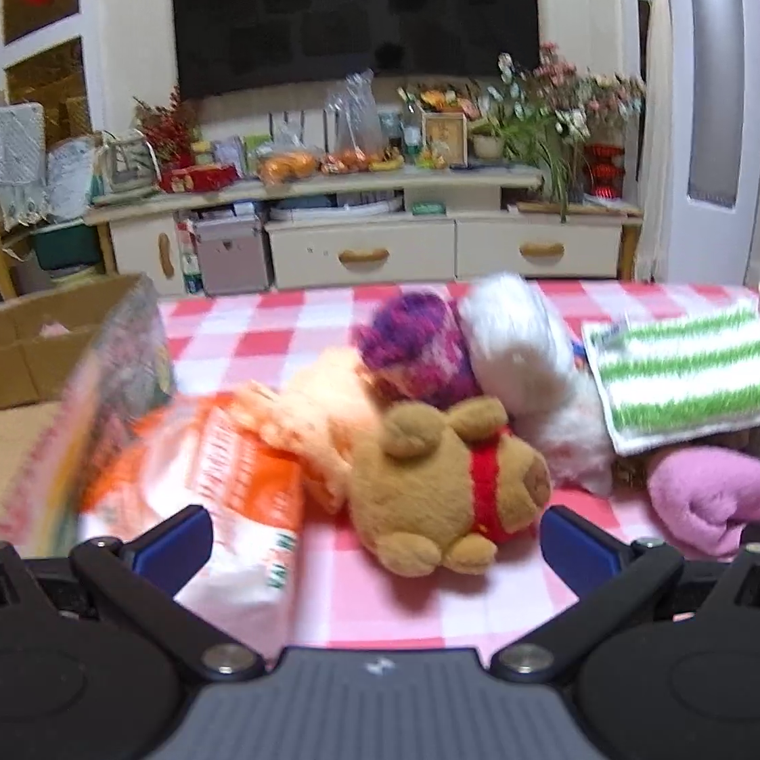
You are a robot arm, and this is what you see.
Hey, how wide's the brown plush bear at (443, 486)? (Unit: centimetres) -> 9.7 cm
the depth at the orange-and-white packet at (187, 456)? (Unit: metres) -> 0.215 m
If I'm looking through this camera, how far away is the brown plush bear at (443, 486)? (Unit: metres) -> 0.222 m
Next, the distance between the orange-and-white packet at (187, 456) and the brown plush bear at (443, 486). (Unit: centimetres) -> 11.6 cm
